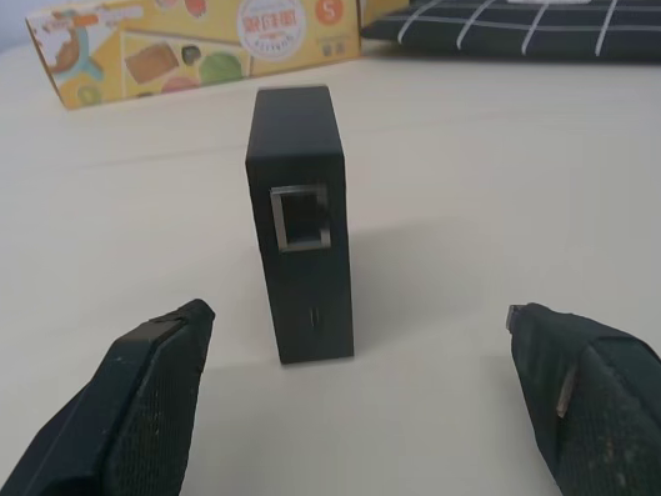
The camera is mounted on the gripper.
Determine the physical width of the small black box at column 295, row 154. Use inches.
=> Close to 0.7 inches.
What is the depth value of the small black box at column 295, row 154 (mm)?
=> Its depth is about 93 millimeters.
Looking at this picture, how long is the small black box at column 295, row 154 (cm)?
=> Maybe 6.9 centimeters.
